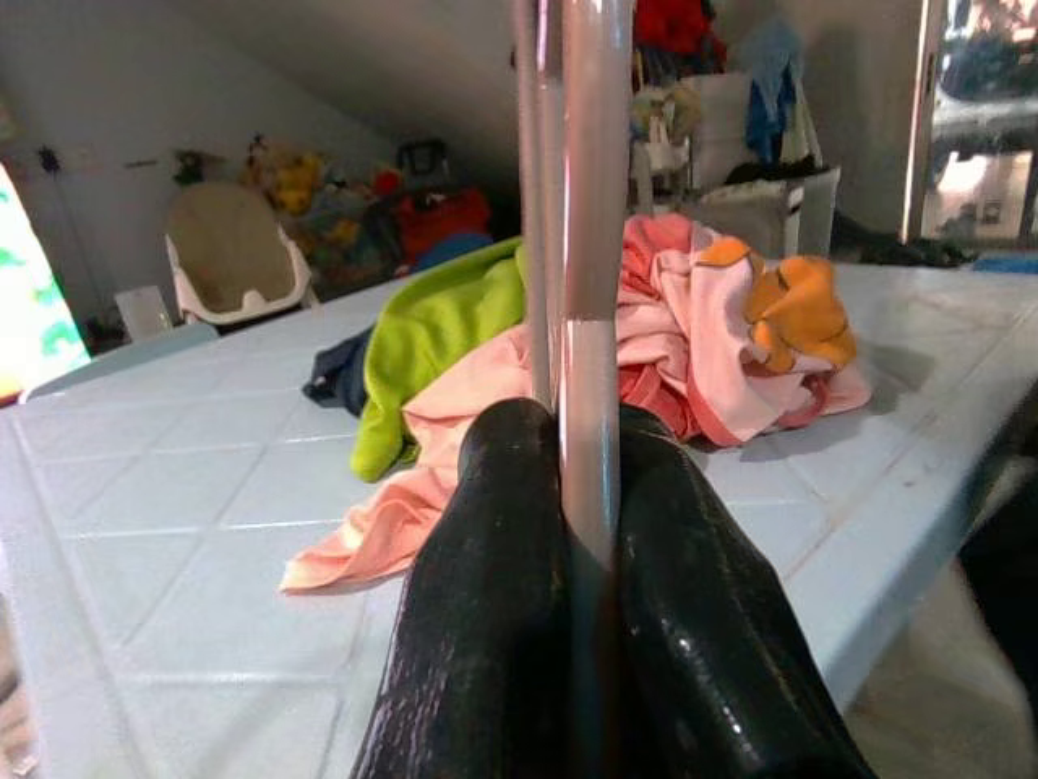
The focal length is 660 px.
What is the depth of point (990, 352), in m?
0.487
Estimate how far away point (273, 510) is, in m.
0.392
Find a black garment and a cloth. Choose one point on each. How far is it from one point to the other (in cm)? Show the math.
Black garment: at (336, 377), depth ≈ 54.5 cm
Cloth: at (733, 348), depth ≈ 36.6 cm
Gap in the image plane ≈ 27.3 cm
Depth gap = 54.5 − 36.6 = 17.9 cm
Total distance = √(gap in the image plane² + depth gap²) = √(27.3² + 17.9²) = 32.6 cm
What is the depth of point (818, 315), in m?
0.404
